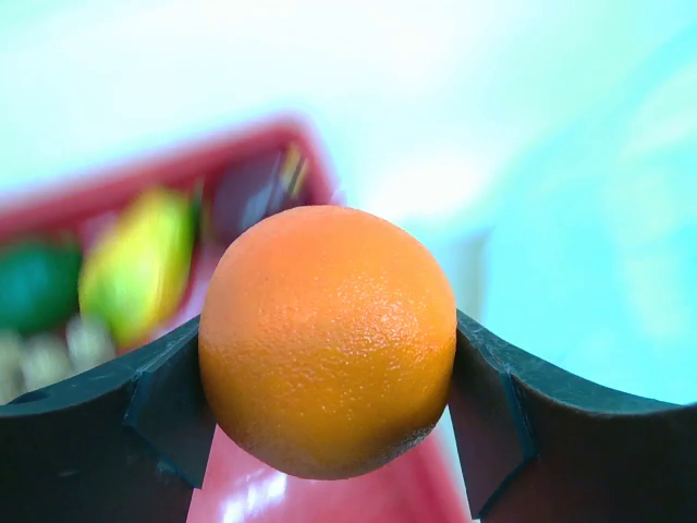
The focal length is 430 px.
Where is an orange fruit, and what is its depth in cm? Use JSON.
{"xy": [328, 327], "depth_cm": 9.8}
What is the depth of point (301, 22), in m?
0.402
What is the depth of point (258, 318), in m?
0.099
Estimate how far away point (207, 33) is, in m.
0.384
